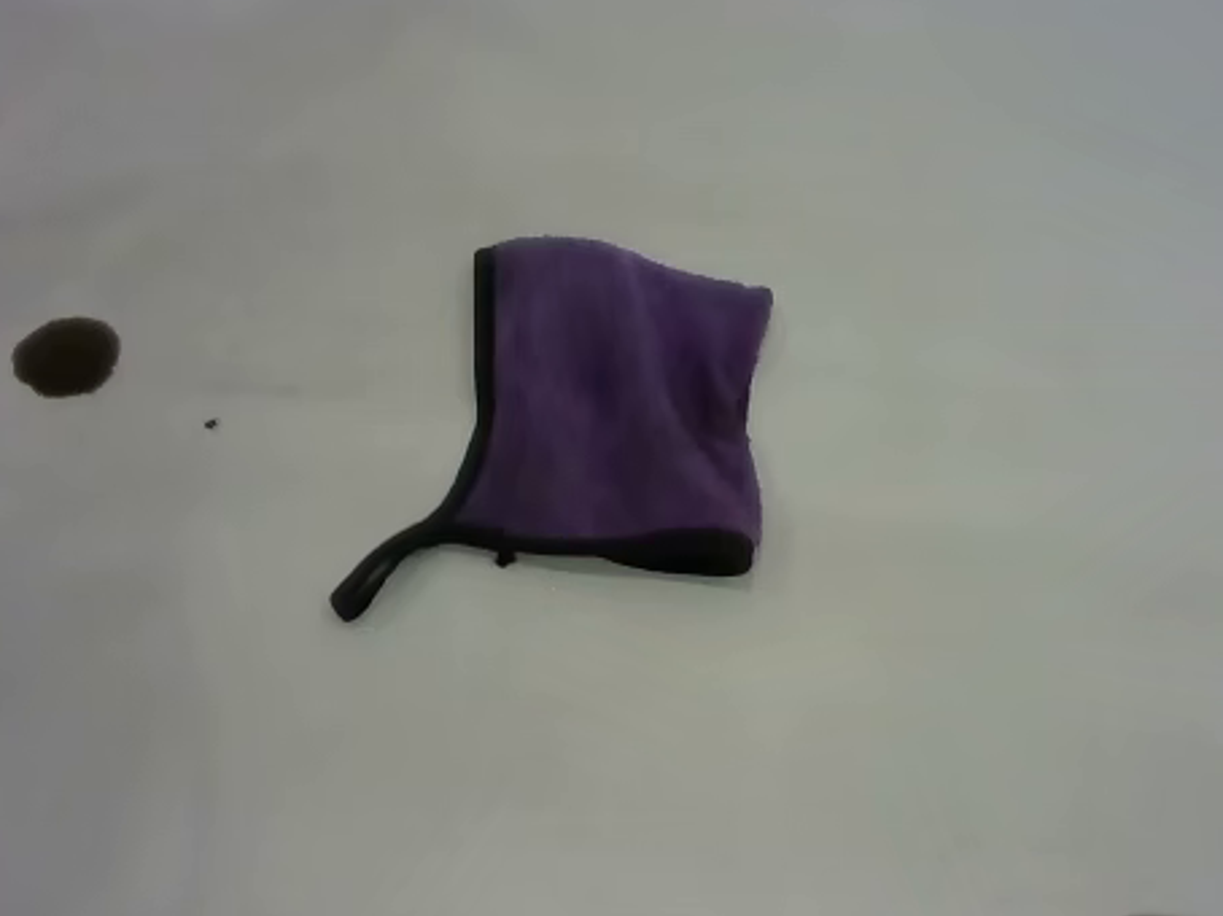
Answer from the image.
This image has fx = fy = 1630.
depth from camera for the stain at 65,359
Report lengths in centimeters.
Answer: 58.5
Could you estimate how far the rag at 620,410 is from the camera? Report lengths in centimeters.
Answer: 56.9
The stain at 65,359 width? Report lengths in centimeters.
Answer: 3.7
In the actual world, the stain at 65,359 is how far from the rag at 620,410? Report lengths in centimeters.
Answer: 19.9
